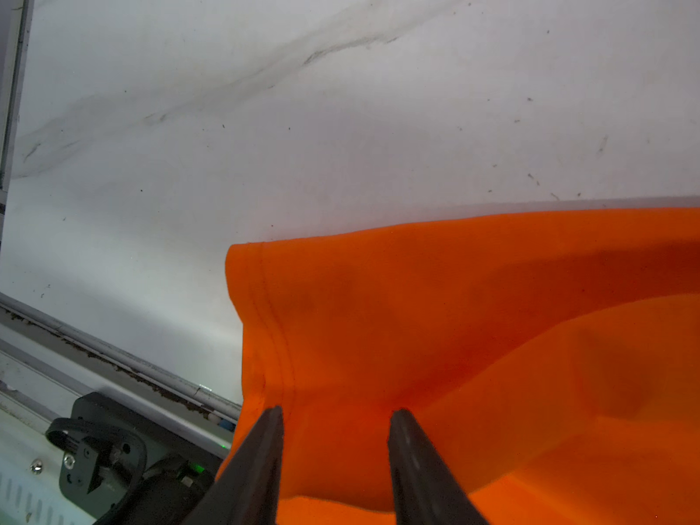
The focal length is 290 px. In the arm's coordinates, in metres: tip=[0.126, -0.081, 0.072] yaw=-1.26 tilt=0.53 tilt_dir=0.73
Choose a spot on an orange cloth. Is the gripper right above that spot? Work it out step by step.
Orange cloth: pixel (619, 442)
Where the gripper would land: (363, 372)
Offset right in the image ≈ 0.103 m
Offset up in the image ≈ -0.019 m
Image right, in the arm's axes = (cos(yaw), sin(yaw)) = (cos(-1.26), sin(-1.26)) = (0.306, -0.952)
Image up, in the arm's axes = (-sin(yaw), cos(yaw)) = (0.952, 0.306)
Move = offset right * image right + offset up * image up = 0.103 * (0.306, -0.952) + (-0.019) * (0.952, 0.306) = (0.013, -0.104) m
Goal = tip + move = (0.126, -0.081) + (0.013, -0.104) = (0.139, -0.185) m
Distance to move = sqrt(0.013^2 + (-0.104)^2) = 0.105 m
Lined up (within 0.02 m)? 0.105 >= 0.02, so no
